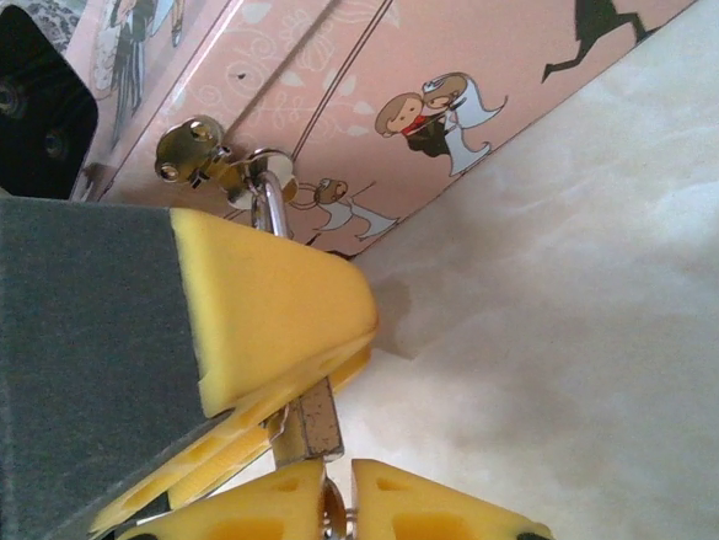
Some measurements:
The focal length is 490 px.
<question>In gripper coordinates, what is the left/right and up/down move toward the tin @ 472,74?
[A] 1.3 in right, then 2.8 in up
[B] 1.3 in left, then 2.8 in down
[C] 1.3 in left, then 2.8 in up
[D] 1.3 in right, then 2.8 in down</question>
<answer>A</answer>
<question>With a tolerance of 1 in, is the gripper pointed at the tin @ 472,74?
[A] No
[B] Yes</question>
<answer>A</answer>
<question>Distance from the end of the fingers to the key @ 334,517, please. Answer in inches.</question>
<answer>0.3 in.</answer>
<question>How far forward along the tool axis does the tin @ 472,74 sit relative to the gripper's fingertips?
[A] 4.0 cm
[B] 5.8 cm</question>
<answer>B</answer>
